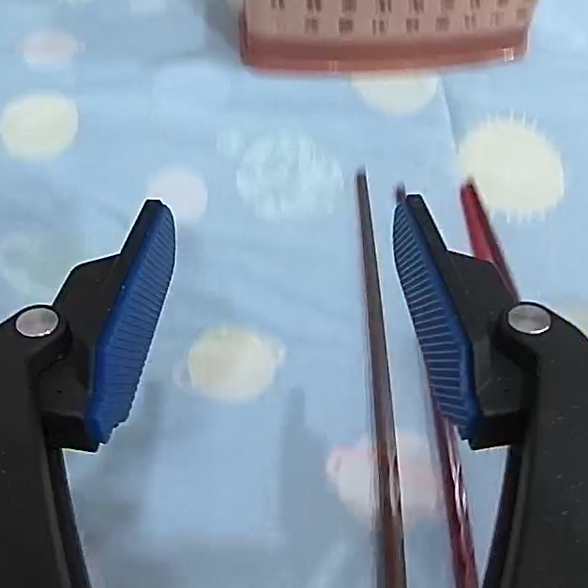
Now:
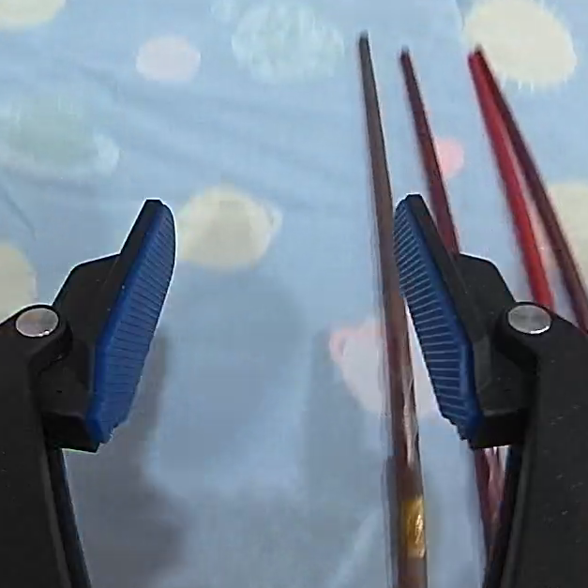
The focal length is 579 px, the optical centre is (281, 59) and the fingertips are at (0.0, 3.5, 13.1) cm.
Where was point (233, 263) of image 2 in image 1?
[240, 395]
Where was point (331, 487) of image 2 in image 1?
[326, 582]
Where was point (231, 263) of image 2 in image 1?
[237, 394]
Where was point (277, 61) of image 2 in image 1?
[280, 198]
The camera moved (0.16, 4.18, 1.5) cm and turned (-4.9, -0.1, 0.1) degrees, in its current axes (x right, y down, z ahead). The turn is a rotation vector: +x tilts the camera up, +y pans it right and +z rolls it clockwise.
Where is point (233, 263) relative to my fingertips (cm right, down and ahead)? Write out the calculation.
Match in image 1: (240, 395)
Lens distortion: too large to triangulate
Depth by eye ≈ 19.4 cm
Right of the camera ≈ -1.7 cm
Down from the camera ≈ 7.2 cm
From the fingertips = (right, down, depth) - fingertips = (-1.7, 7.2, 19.4) - (0.0, 3.5, 13.1) = (-1.7, 3.7, 6.3) cm
Between the fingers? no
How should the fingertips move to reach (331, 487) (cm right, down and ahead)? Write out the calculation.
Match in image 1: (326, 582)
Lens distortion: too large to triangulate
Depth by eye ≈ 14.1 cm
Right of the camera ≈ 1.5 cm
Down from the camera ≈ 13.1 cm
From the fingertips = (right, down, depth) - fingertips = (1.5, 13.1, 14.1) - (0.0, 3.5, 13.1) = (1.5, 9.6, 1.0) cm
Between the fingers? no
